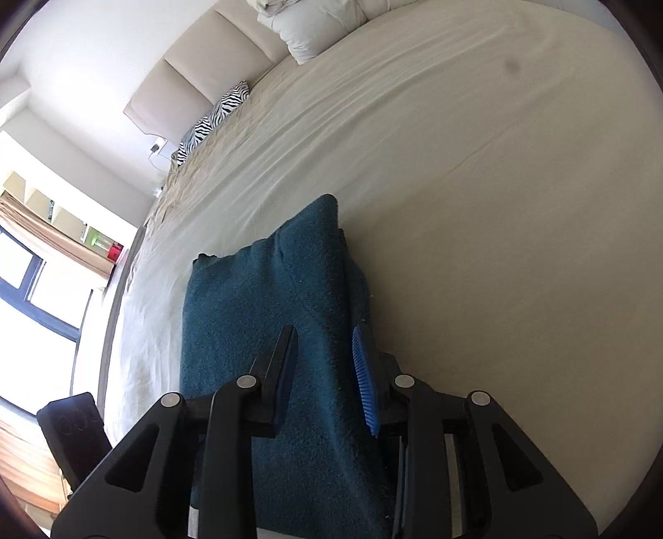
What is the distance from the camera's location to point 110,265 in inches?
75.50

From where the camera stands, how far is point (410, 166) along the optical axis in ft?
0.733

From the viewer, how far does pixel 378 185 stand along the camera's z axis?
0.237 metres

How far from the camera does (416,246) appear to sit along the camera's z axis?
187 mm

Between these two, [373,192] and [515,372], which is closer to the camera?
[515,372]

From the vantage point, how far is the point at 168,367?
0.338m

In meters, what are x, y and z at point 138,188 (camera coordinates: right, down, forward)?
(-1.696, -0.717, 1.812)

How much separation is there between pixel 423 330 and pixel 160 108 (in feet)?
6.272

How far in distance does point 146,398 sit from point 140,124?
73.66 inches

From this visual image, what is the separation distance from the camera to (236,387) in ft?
0.239

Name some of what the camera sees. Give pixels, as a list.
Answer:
- window [37,299]

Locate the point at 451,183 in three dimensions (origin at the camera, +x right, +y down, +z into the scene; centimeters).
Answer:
(10.6, -7.0, 18.9)

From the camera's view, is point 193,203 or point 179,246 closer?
point 179,246

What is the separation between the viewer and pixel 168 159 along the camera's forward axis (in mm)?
1660

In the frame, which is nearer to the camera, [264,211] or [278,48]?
[264,211]

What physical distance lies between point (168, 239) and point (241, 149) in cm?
33.7

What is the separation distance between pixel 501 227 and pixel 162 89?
1.886 metres

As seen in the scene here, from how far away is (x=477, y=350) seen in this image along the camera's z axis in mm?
129
